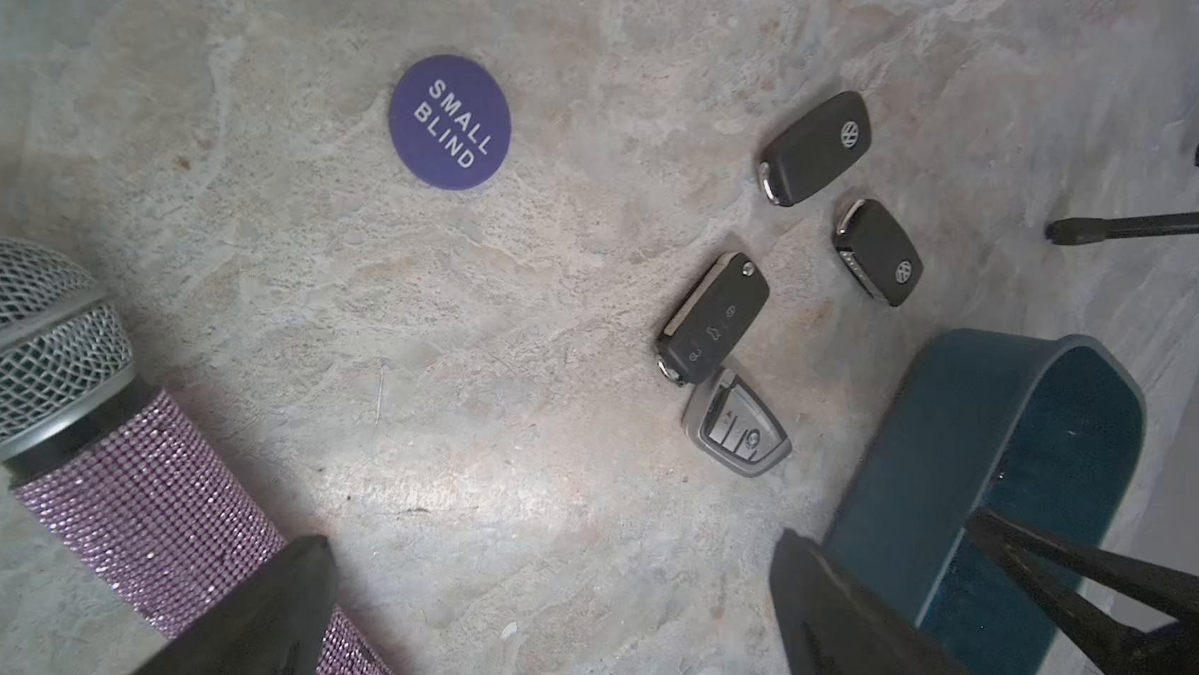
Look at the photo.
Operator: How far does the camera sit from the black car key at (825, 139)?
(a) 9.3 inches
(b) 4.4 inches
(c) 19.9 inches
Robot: a
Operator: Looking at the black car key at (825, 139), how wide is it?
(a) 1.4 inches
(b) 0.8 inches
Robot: a
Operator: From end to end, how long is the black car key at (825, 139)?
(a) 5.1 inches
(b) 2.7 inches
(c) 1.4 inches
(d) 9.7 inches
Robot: b
